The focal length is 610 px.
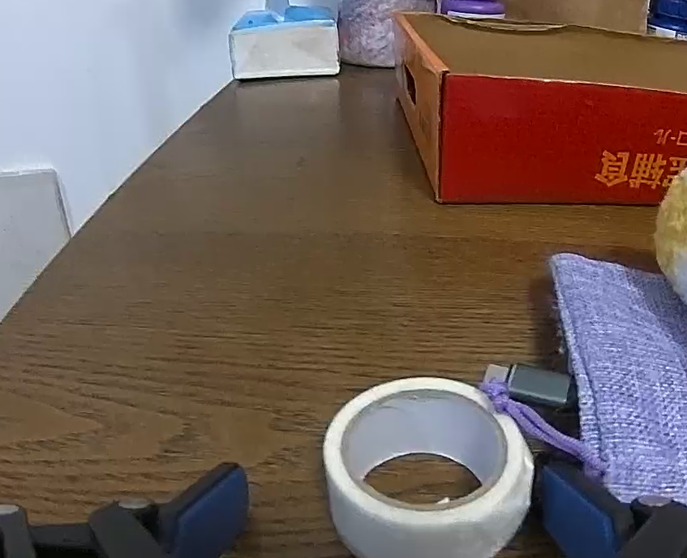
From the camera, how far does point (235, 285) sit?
0.853 ft

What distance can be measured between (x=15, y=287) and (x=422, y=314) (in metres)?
0.936

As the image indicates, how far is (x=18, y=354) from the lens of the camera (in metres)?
0.225

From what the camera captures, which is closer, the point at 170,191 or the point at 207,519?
the point at 207,519

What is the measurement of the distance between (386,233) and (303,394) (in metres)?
0.117

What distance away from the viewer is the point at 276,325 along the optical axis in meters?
0.234

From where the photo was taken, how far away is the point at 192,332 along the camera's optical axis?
233 millimetres

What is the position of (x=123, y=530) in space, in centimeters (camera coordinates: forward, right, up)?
(8.6, -3.6, -3.9)

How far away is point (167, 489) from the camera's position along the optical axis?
0.550 feet

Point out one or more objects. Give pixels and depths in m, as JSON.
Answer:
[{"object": "wooden table", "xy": [235, 284], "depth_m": 0.260}, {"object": "purple pouch", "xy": [665, 398], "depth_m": 0.151}, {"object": "white tape roll", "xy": [426, 474], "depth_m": 0.166}]

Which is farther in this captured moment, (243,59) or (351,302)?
(243,59)

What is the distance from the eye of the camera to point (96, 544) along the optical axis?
84 mm

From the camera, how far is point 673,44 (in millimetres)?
466

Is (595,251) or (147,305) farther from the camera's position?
(595,251)

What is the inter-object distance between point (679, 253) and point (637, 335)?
0.034 meters

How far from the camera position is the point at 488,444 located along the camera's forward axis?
0.500ft

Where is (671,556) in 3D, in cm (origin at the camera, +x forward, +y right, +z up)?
(7.2, 4.7, -4.0)

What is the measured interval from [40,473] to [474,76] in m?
0.247
